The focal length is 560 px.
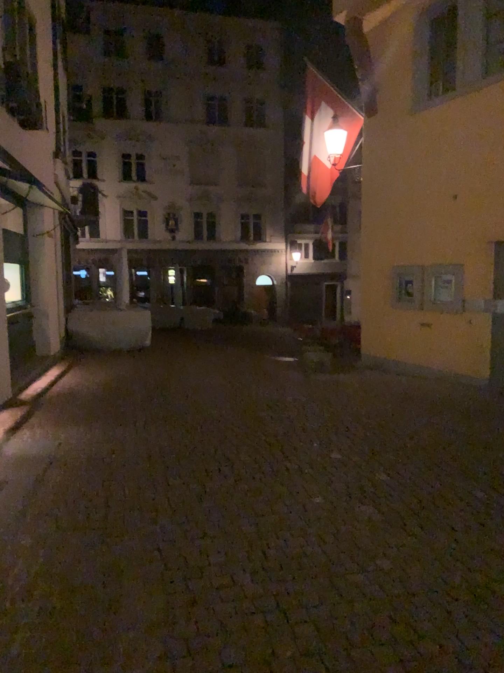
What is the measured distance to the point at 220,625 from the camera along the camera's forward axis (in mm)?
2416

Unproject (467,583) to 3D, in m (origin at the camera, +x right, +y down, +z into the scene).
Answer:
(1.06, 1.25, 2.75)

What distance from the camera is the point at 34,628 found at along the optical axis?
93.1 inches

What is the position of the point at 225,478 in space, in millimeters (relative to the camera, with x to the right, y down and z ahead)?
(-189, 1115, 4176)

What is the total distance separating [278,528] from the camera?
11.0ft

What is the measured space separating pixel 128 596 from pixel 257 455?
7.26 feet

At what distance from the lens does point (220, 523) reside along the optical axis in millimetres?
3412

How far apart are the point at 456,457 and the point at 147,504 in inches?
103

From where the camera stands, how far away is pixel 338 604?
2.57 meters

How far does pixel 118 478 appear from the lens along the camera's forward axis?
4.12 meters

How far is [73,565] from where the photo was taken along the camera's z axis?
287 cm

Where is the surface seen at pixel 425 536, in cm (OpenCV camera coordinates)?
(102, 121, 325)

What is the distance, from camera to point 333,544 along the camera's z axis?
3156 mm

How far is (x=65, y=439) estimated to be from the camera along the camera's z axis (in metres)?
4.99

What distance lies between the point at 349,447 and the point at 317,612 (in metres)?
2.53
